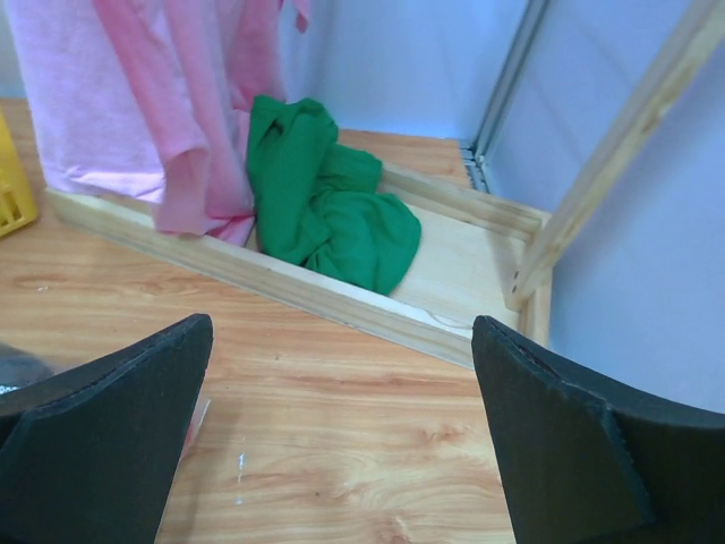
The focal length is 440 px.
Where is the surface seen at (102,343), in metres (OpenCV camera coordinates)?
(-0.255, 0.074, 0.434)

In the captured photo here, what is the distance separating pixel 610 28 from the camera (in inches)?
18.86

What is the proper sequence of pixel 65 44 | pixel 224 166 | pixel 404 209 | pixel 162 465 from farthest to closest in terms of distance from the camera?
pixel 404 209, pixel 224 166, pixel 65 44, pixel 162 465

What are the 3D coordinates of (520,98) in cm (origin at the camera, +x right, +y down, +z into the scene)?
(24.9, -26.3, 67.5)

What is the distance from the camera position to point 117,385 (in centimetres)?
9.2

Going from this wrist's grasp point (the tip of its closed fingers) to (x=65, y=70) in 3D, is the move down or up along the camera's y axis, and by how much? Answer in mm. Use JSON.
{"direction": "up", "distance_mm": 134}

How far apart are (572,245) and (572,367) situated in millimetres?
462

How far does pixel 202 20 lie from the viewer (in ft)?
1.060

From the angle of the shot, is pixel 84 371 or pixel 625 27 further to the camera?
pixel 625 27

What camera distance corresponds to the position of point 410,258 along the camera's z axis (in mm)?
545

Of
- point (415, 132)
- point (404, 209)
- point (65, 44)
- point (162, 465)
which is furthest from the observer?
point (415, 132)

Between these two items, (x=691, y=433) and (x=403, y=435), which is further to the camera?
(x=403, y=435)

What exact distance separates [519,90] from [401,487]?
1.945 ft

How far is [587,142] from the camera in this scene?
51.1 cm

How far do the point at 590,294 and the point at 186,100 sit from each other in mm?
434

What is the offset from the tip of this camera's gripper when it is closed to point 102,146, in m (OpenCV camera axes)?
(-0.161, -0.099, 0.135)

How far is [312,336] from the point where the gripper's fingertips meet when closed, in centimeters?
33.1

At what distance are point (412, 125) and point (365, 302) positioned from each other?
1.399 feet

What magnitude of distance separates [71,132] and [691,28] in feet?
1.359

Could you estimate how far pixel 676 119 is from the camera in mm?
372

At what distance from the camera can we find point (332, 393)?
43.5cm

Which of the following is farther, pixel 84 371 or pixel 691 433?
pixel 84 371

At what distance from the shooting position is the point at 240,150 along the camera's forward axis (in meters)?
0.526

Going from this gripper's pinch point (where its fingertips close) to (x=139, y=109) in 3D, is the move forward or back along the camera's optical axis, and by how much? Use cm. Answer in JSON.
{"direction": "forward", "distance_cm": 12.1}

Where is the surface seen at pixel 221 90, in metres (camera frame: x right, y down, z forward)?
(-0.123, -0.160, 0.391)

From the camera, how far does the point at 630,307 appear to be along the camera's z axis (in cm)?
41.7

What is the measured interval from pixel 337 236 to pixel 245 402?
0.209 m
